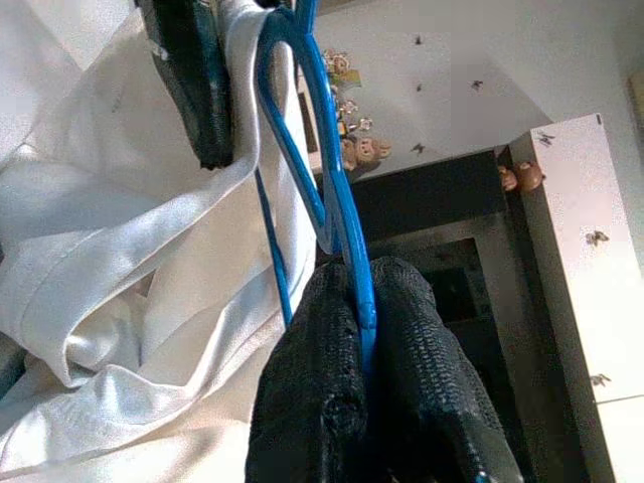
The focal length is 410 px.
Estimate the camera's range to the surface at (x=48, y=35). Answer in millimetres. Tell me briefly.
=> From where the picture was taken, the surface at (x=48, y=35) is about 287 millimetres away.
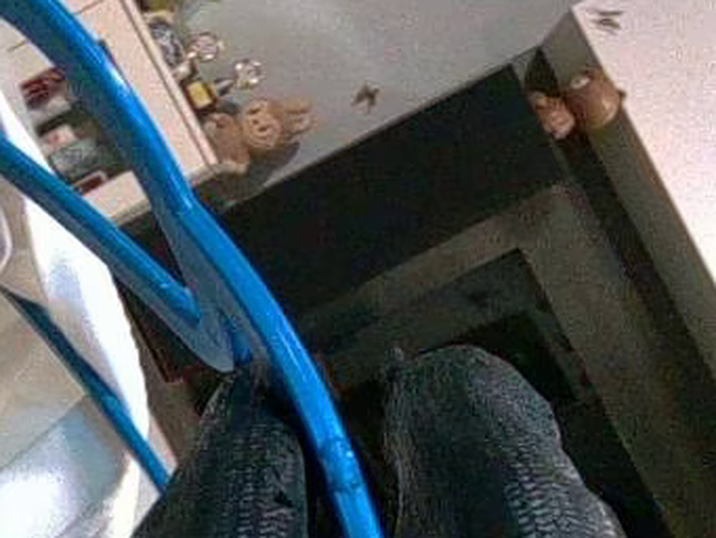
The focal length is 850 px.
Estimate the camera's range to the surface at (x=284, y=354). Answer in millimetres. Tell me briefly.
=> From where the picture was taken, the surface at (x=284, y=354) is about 83 millimetres away.
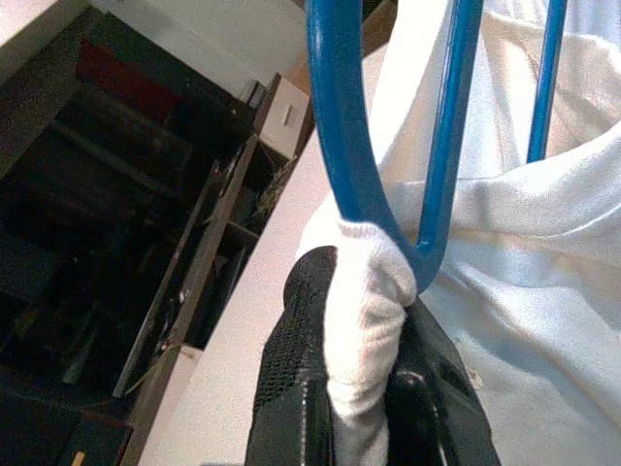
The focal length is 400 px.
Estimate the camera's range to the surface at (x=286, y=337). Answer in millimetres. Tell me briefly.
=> From where the picture was taken, the surface at (x=286, y=337) is about 65 millimetres away.
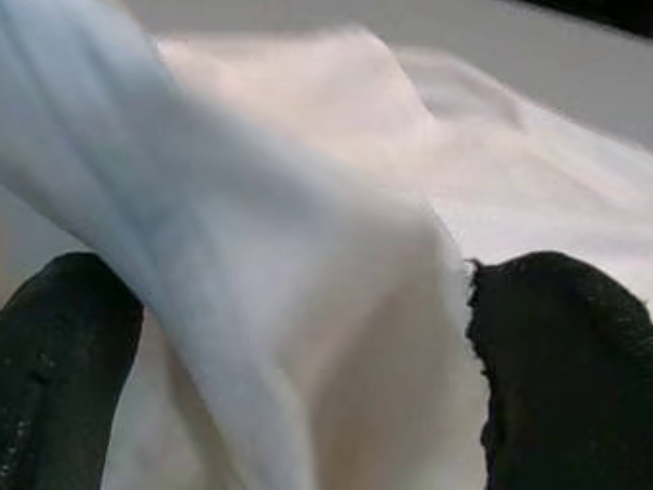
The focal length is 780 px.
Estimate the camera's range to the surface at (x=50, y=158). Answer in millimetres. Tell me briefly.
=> From where the picture was taken, the surface at (x=50, y=158) is about 82 millimetres away.
